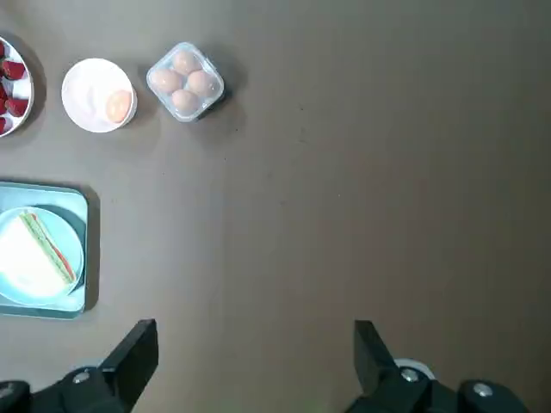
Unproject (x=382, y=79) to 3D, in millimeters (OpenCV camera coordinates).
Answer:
(189, -229, 591)

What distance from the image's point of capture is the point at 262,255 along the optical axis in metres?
0.629

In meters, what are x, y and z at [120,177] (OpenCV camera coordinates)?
(-0.288, -0.056, 0.611)

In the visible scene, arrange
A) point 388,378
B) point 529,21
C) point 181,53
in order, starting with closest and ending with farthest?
point 388,378 < point 181,53 < point 529,21

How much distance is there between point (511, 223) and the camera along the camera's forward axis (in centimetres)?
62.2

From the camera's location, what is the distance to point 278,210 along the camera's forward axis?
0.619m

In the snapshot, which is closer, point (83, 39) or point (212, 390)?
point (83, 39)

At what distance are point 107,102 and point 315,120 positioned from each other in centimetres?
36.1

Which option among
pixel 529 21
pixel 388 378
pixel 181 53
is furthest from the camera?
pixel 529 21

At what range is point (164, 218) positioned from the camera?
62.0 cm

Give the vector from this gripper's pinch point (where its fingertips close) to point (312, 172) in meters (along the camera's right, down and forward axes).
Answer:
(0.075, -0.119, 0.455)

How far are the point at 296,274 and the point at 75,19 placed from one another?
603 millimetres

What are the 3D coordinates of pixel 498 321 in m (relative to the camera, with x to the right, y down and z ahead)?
(0.432, 0.222, 0.645)

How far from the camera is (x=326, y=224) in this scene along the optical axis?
0.622 m

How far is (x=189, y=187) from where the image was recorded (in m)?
0.613

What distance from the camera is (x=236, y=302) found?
640 mm

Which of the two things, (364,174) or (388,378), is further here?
(364,174)

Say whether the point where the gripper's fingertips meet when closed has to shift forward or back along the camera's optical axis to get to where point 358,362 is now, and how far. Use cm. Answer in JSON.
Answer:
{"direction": "back", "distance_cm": 2.5}

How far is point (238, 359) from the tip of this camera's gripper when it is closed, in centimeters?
55.9

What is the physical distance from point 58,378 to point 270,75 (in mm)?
716

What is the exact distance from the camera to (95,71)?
1.861 feet

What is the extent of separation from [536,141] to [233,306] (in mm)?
640

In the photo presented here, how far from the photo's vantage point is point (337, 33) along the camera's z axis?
581 millimetres

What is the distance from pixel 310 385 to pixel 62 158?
2.104ft

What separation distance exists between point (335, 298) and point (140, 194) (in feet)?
1.363

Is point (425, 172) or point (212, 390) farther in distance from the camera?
point (212, 390)

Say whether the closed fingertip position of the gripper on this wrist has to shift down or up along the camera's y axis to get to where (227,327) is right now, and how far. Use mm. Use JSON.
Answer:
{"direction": "down", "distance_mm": 178}
